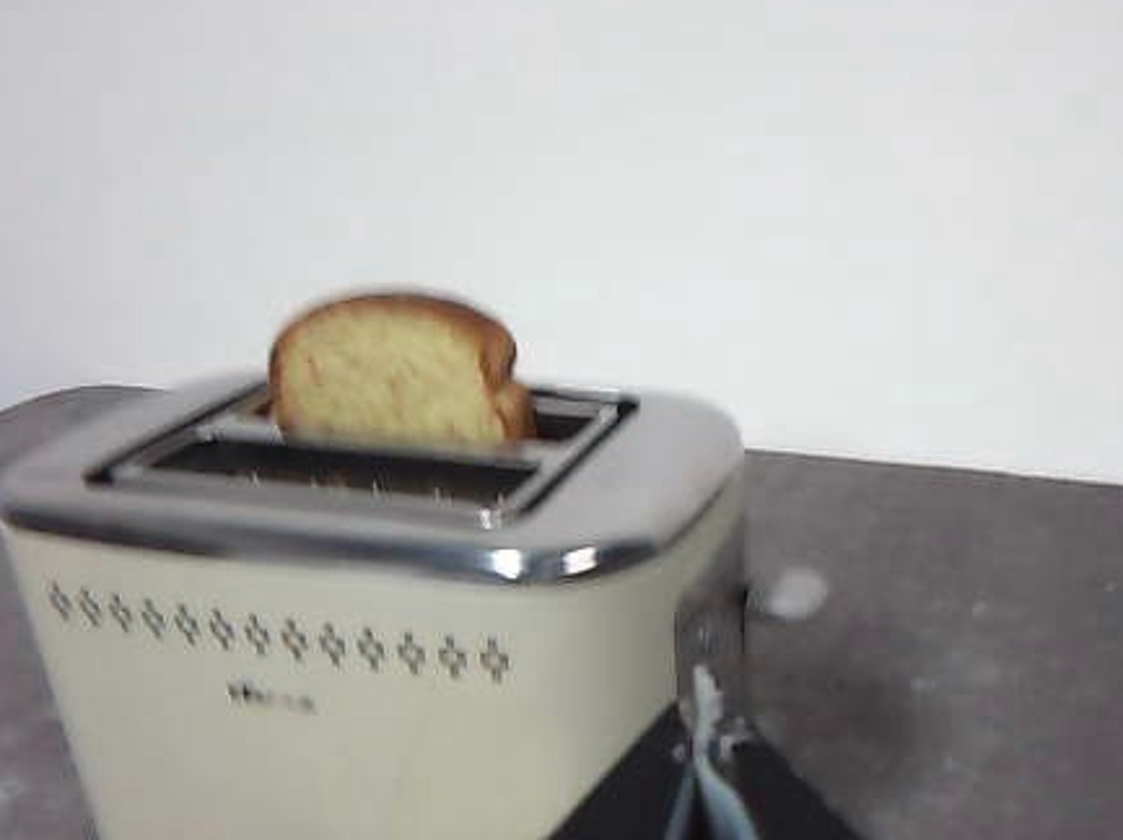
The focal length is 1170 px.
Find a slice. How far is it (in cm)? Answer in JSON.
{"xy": [400, 369], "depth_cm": 43.8}
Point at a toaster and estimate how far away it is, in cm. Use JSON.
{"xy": [374, 667], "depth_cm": 36.1}
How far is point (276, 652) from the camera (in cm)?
36.9
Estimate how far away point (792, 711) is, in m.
0.572
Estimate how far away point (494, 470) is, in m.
0.395
